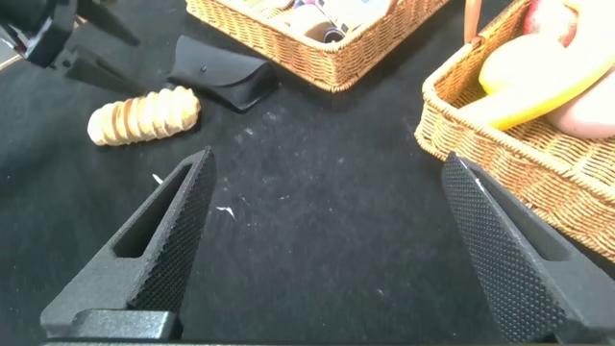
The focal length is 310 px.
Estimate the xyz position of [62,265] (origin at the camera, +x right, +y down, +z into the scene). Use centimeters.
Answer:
(-26.1, 9.6, 33.2)

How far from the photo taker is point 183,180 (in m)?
0.106

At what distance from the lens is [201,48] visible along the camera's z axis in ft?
1.419

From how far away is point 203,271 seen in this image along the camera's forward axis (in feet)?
0.983

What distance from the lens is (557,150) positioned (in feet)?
0.968

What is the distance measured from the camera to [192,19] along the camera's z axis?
0.567 meters

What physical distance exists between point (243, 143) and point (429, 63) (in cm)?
25.3

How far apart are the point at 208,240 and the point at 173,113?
0.564ft

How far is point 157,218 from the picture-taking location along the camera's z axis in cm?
9.4

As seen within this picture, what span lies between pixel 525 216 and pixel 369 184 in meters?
0.235

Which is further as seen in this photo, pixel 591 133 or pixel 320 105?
pixel 320 105

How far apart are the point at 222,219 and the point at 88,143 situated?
25.3cm

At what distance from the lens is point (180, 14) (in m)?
0.580

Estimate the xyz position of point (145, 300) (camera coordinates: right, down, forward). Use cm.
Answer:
(-3.8, 3.0, 7.4)

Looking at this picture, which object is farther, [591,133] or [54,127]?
[54,127]

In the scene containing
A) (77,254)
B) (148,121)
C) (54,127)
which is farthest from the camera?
(54,127)

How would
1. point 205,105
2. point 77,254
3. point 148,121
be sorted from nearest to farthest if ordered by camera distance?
point 77,254 → point 148,121 → point 205,105

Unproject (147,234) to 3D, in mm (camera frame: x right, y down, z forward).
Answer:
(-46, 17, 90)

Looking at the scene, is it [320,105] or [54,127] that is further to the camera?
[54,127]

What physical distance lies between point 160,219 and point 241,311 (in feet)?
0.678

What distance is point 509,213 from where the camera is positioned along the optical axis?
86 mm

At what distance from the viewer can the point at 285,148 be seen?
36.1 cm
